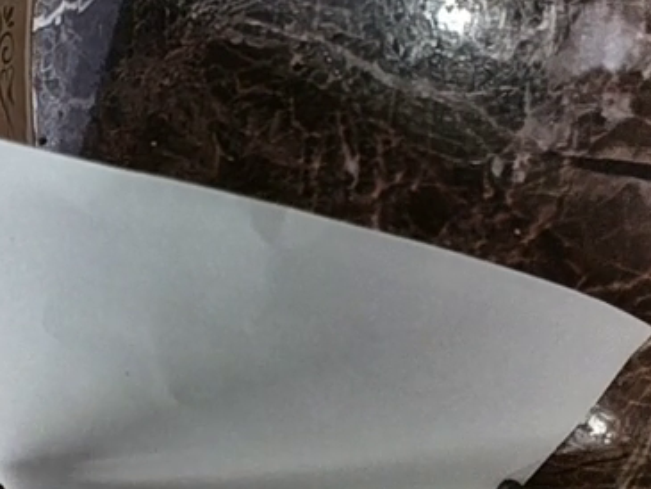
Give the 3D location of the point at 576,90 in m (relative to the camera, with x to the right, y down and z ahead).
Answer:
(0.038, -0.022, 0.084)

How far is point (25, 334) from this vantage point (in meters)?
0.09

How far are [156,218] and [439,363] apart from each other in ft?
0.16

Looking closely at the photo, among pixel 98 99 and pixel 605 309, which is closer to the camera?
pixel 605 309

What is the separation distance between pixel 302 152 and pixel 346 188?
13 millimetres

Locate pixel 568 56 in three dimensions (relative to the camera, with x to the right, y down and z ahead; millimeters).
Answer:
(37, -27, 84)

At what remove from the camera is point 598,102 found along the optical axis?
83 mm

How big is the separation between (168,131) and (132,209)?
7.2 cm

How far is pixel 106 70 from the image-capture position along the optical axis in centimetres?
16.6

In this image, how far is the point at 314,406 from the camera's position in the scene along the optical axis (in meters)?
0.10

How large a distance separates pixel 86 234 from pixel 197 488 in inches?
2.04

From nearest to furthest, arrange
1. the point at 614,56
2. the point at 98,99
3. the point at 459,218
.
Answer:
the point at 614,56 → the point at 459,218 → the point at 98,99

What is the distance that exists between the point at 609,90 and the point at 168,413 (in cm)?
8.5

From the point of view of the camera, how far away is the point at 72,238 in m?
0.08

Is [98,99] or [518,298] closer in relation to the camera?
[518,298]

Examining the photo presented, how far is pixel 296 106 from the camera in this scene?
12.0 centimetres

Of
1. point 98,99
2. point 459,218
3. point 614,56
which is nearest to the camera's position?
point 614,56

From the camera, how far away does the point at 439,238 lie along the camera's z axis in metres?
0.10

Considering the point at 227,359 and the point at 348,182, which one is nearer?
the point at 227,359

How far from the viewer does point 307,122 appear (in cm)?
11.9

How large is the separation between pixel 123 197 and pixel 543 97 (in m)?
0.06

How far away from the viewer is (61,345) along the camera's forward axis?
0.286 feet

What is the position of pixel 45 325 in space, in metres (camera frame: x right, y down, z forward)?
(-0.042, 0.013, 0.085)
